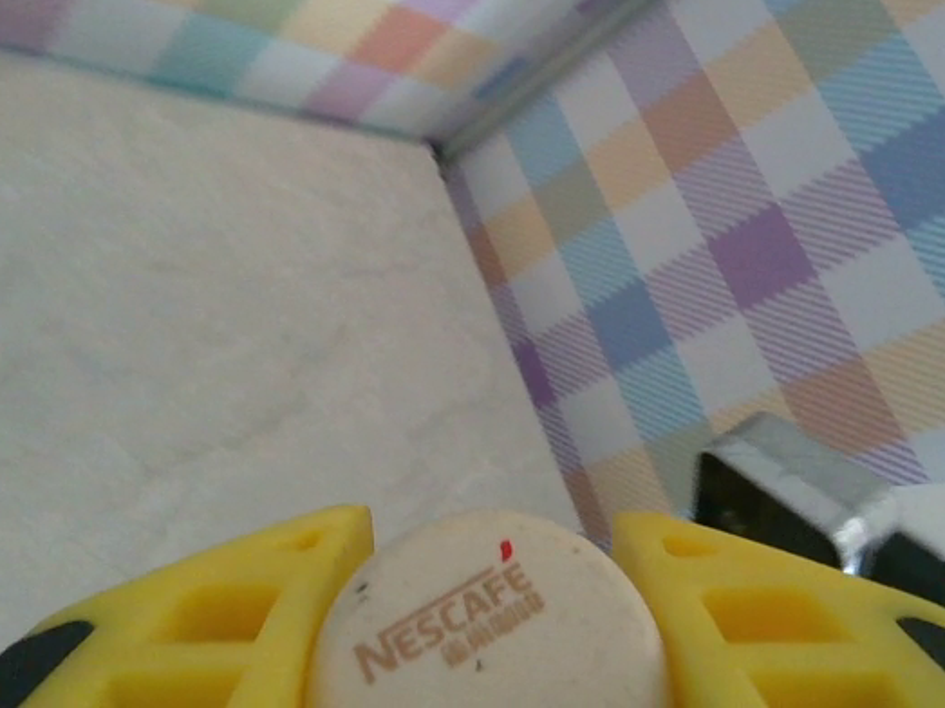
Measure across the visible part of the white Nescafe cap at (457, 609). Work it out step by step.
True size ≈ 2.9 cm
Edge pixels: (331, 609), (647, 609)
Size in the image = 647 - 331 = 316 px
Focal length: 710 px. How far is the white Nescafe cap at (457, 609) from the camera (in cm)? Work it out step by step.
Depth = focal length · true size / size in the image = 710 · 2.9 / 316 = 6.5 cm
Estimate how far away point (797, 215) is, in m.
0.738
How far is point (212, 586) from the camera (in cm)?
7.0
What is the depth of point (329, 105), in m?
0.828
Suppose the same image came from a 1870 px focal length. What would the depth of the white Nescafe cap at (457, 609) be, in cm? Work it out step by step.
Depth = focal length · true size / size in the image = 1870 · 2.9 / 316 = 17.2 cm
